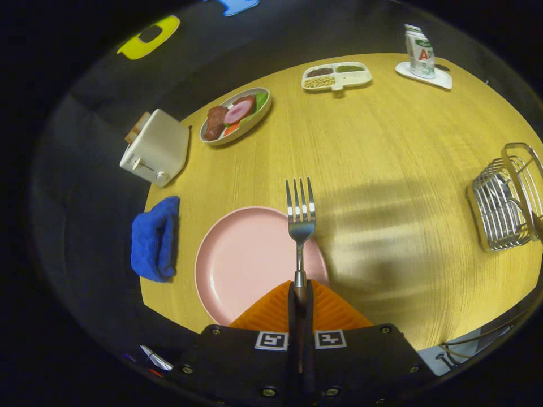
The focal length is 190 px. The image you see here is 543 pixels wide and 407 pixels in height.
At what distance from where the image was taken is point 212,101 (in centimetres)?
58.2

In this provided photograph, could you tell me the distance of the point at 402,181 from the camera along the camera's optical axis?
178 millimetres

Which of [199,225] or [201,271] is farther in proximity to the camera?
[199,225]

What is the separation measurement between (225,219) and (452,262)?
283 millimetres

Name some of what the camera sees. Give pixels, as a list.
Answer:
- wire cutlery holder [509,200]

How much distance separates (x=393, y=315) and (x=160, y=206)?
1.473ft

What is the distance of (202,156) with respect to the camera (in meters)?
0.406

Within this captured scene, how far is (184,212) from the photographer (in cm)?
35.7

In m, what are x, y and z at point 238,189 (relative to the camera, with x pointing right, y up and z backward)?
(-0.053, 0.026, -0.297)

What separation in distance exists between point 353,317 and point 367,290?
95 millimetres

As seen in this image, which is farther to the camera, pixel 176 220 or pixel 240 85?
pixel 240 85

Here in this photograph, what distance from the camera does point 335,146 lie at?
0.799ft

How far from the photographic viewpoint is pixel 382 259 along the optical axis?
0.156 m

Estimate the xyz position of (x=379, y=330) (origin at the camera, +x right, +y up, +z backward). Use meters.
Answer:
(0.045, -0.066, -0.052)

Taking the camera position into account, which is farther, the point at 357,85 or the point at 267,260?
the point at 357,85

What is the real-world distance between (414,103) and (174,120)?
23.15 inches

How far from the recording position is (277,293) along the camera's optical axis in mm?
117

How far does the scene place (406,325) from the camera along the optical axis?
108 millimetres
